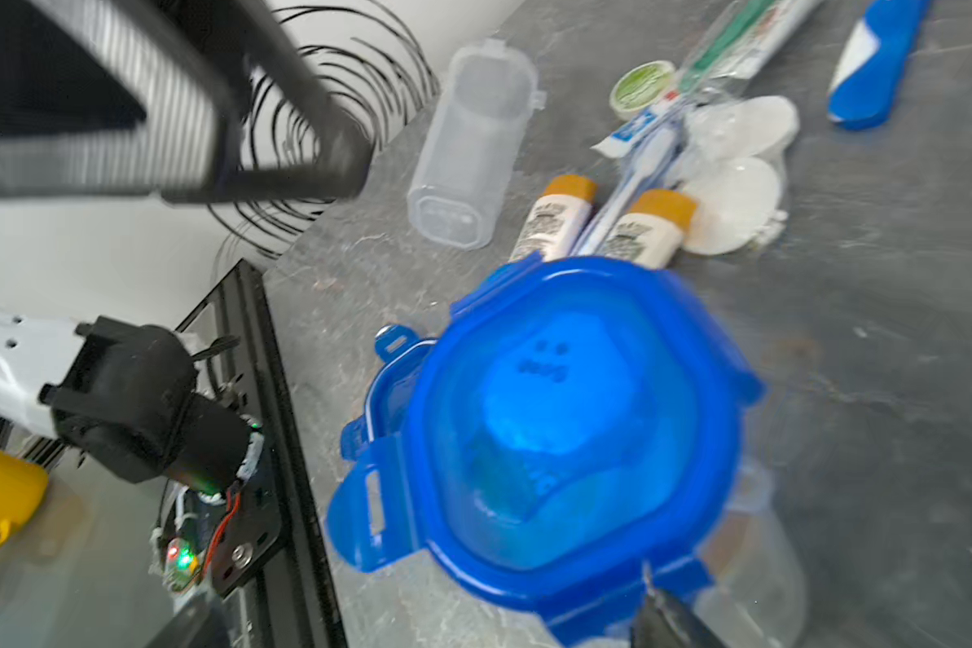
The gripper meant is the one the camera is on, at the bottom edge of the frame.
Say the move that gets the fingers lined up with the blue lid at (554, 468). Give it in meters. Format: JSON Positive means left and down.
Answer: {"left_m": -0.027, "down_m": -0.001}
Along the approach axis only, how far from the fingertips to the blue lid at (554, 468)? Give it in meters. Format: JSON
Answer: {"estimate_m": 0.034}
